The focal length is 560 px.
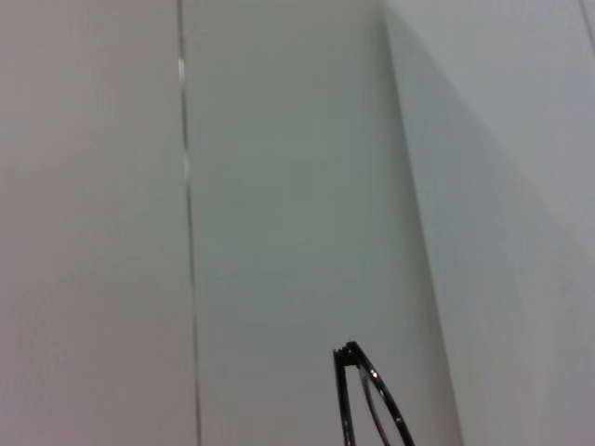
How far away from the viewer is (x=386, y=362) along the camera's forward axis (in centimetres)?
82.4

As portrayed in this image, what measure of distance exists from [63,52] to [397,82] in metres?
0.50

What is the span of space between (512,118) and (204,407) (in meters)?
0.54

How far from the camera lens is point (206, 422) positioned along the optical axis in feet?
2.42

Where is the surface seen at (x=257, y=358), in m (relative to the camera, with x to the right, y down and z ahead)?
(-0.063, 0.184, 0.776)

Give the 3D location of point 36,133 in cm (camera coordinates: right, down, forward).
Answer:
(-35.9, -12.3, 76.5)

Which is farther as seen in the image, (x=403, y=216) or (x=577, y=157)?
(x=403, y=216)

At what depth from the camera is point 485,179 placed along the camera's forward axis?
0.74 m

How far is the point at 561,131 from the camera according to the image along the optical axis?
2.022ft

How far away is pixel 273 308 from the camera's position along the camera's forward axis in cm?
79.9

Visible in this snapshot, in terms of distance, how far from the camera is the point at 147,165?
0.80 m

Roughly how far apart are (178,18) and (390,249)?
1.556 feet

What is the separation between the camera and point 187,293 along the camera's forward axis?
77.0 cm

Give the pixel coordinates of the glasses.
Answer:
(370,400)

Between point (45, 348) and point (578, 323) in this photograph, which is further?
point (45, 348)

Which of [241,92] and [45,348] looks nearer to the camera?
[45,348]

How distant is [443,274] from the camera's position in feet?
2.78

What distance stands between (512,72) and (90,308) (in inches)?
23.87
